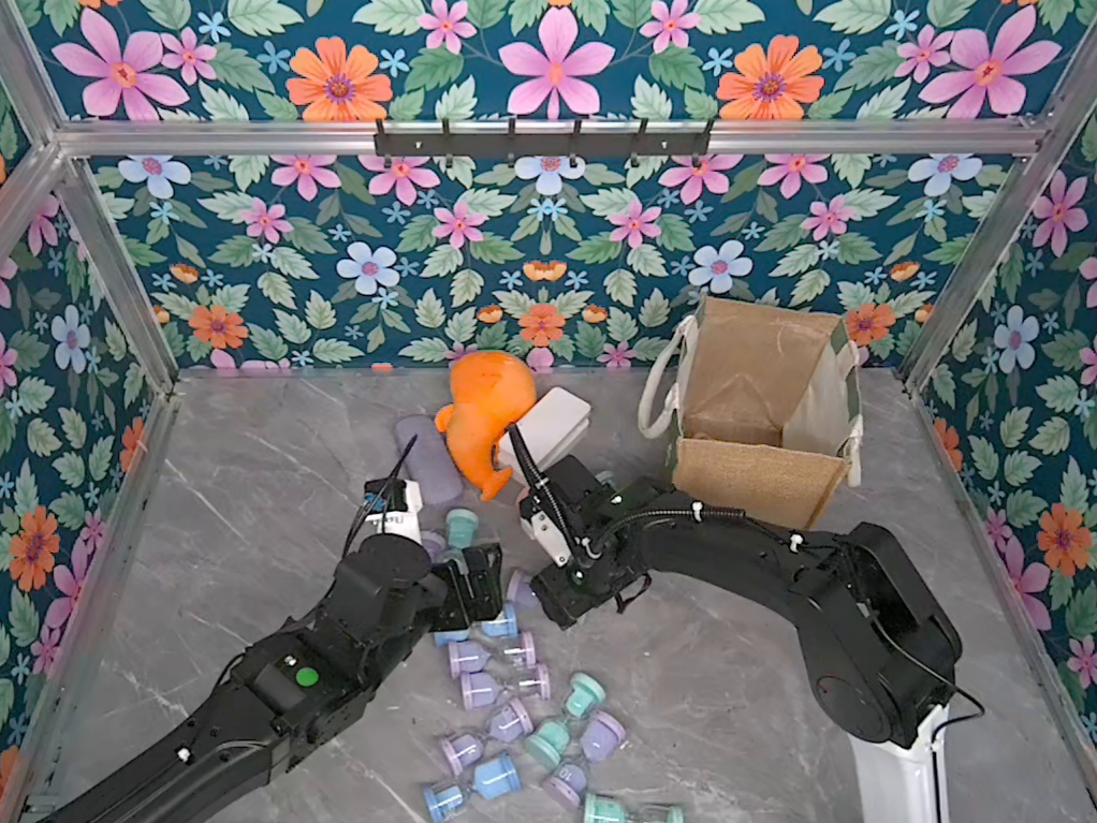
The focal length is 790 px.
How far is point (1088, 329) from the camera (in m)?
0.91
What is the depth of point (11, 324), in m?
0.91
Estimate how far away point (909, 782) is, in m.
0.57
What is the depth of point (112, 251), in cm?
106.2
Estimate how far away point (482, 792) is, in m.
0.82
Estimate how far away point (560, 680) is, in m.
0.90
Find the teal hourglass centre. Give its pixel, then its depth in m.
(586, 692), 0.883 m
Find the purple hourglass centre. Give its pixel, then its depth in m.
(462, 750), 0.834 m
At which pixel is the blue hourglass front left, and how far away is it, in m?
(439, 801), 0.800 m
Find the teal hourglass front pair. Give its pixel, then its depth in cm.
(601, 816), 78.9 cm
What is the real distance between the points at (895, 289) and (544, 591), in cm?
71.1
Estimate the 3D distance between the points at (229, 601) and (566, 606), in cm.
43.2
